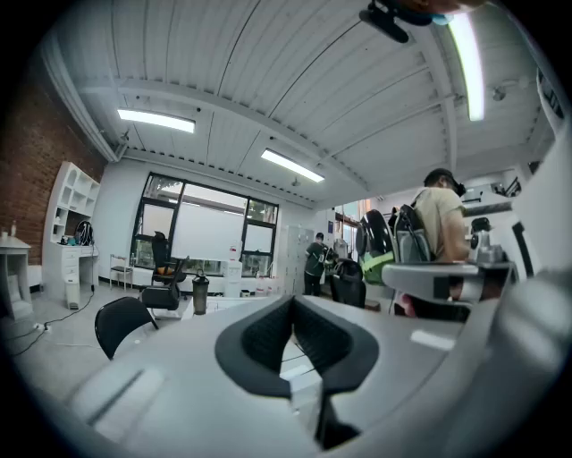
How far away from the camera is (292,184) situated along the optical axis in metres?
2.64

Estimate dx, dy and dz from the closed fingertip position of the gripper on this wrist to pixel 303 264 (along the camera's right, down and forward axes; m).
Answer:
(0.352, 0.915, 3.372)

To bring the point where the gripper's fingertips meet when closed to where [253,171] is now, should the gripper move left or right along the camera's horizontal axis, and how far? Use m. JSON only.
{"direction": "left", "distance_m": 0.850}

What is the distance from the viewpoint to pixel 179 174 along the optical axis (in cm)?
251.6

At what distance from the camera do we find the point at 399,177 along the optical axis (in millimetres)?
2368

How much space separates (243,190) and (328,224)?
10.175 feet

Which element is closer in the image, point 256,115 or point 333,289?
point 333,289

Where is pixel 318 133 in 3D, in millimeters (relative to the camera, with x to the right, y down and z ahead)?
(432, -1415, 1763)

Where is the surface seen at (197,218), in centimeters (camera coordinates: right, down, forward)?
(-220.7, -21.6, 283.7)

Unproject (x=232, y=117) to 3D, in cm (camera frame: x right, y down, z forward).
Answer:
(-70.5, -136.4, 131.9)

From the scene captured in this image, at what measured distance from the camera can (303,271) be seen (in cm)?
345.8

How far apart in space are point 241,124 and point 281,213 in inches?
98.06

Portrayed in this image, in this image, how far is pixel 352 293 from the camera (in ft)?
3.00

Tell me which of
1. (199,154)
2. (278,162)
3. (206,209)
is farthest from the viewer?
(206,209)

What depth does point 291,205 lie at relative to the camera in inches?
159.09

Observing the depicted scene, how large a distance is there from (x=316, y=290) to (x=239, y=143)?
139.54 inches

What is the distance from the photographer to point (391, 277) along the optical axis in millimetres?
120

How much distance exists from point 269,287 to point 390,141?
12.531ft

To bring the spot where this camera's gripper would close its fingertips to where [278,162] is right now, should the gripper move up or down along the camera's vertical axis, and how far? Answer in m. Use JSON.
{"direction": "up", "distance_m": 1.085}

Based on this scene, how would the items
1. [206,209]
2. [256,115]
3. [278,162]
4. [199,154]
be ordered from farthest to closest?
[206,209]
[199,154]
[278,162]
[256,115]

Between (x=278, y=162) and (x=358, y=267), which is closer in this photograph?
(x=358, y=267)

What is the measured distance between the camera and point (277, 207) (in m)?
4.06

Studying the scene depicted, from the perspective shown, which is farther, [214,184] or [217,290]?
[214,184]

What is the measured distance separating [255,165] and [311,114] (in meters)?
1.63

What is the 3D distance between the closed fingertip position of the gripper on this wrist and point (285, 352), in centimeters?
50.6

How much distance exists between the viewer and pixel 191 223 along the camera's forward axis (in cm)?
275.5

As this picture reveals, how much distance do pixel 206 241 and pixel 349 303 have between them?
315.4 cm
